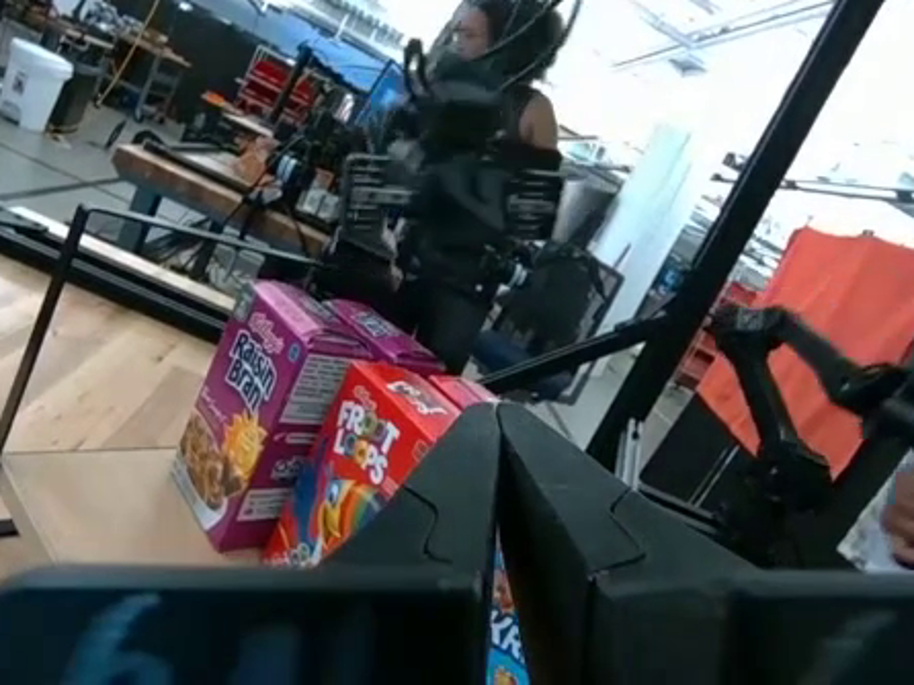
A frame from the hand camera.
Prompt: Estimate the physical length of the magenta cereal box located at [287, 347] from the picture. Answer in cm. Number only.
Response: 13.6

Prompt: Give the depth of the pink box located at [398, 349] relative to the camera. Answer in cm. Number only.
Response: 36.7

